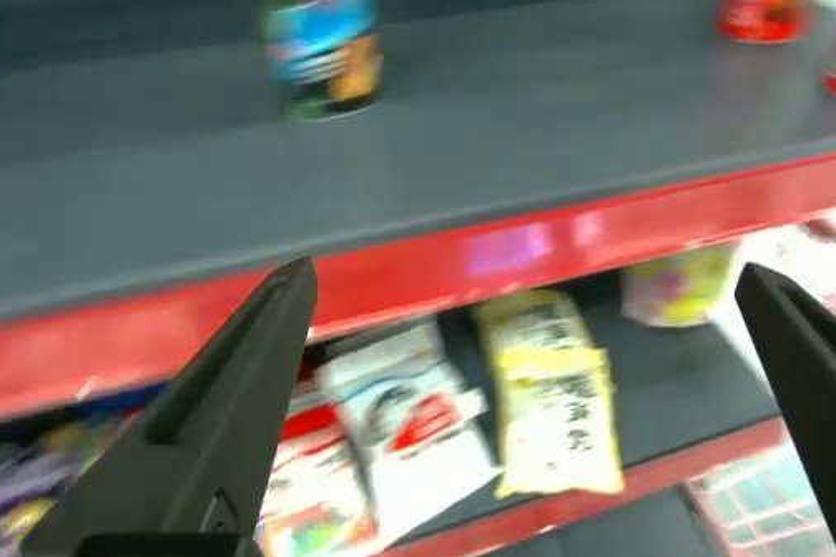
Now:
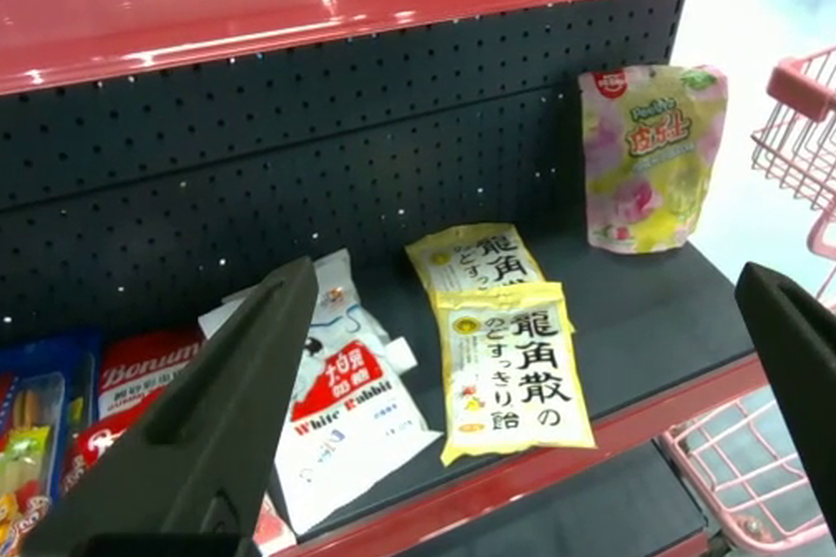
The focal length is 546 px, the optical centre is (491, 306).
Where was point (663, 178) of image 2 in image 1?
[692, 266]
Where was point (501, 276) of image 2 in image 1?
[551, 342]
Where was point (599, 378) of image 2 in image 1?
[632, 432]
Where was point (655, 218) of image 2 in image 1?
[684, 299]
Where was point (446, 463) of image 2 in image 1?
[499, 497]
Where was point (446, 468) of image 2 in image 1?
[502, 499]
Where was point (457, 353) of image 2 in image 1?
[514, 406]
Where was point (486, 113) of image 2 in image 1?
hidden
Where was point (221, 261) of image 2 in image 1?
hidden
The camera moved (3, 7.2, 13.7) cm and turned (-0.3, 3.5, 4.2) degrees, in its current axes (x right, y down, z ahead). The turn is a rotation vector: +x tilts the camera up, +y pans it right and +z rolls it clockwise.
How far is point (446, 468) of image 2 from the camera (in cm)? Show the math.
In image 1: (502, 499)
Lens distortion: small
With the camera's turn undone = (502, 499) rotated by (0.3, -3.5, -4.2) degrees = (483, 496)
Shift in x = 483 - 446 = 37 px
Pixels from centre = 483 - 491 = -8 px
Depth = (focal length · move right - pixels from centre · move ahead) / shift = (546 · 3 - (-8) · 13.7) / 37 = (1638 - (-109.6)) / 37 = 1747.6 / 37 = 47.2 cm
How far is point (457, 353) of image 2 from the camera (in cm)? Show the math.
In image 1: (514, 406)
Lens distortion: small
With the camera's turn undone = (514, 406) rotated by (0.3, -3.5, -4.2) degrees = (488, 402)
Shift in y = 402 - 353 = 49 px
Pixels from centre = 402 - 306 = 96 px
Depth = (focal length · move down - pixels from centre · move ahead) / shift = (546 · 7.2 - 96 · 13.7) / 49 = (3931.2 - 1315.2) / 49 = 2616 / 49 = 53.4 cm
